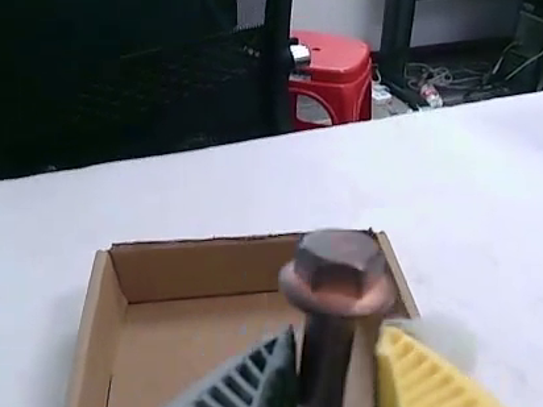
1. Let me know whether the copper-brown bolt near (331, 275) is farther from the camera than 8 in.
No.
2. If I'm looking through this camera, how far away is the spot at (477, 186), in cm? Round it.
That's 48 cm.
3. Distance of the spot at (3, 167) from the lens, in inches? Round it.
Estimated at 38 in.
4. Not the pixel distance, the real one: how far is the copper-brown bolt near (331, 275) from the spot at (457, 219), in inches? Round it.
Around 14 in.
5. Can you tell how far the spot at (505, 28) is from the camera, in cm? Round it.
Around 252 cm.
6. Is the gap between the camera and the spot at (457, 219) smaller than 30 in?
Yes.
